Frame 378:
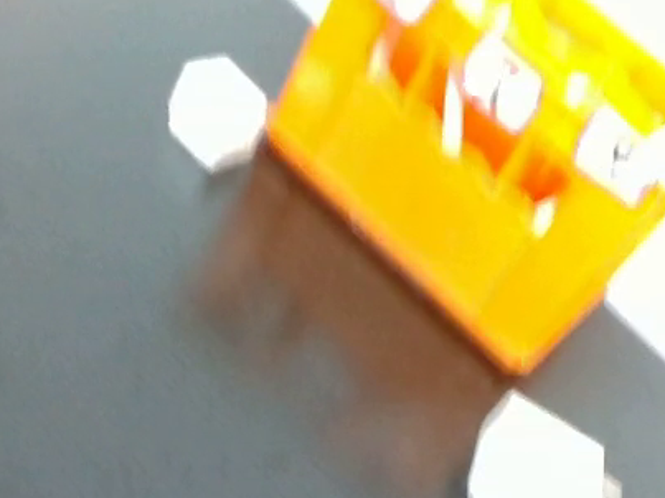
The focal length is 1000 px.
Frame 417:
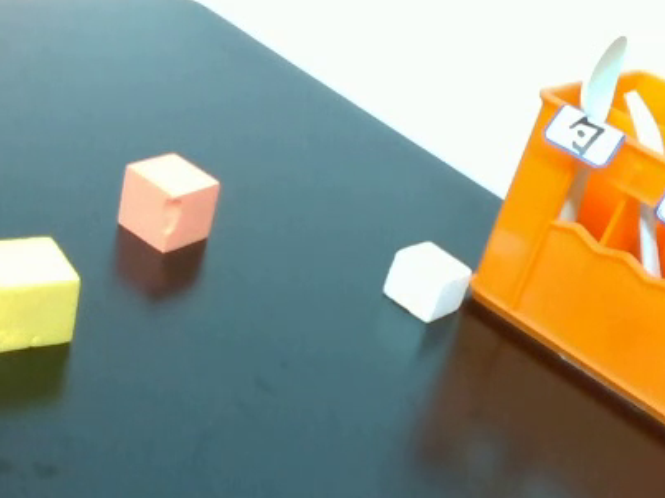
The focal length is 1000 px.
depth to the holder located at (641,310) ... 54 cm
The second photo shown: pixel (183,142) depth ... 67 cm
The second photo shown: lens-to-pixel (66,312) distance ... 46 cm
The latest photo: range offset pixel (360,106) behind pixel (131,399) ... 39 cm
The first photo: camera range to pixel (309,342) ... 47 cm
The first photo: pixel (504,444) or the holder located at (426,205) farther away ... The holder located at (426,205)
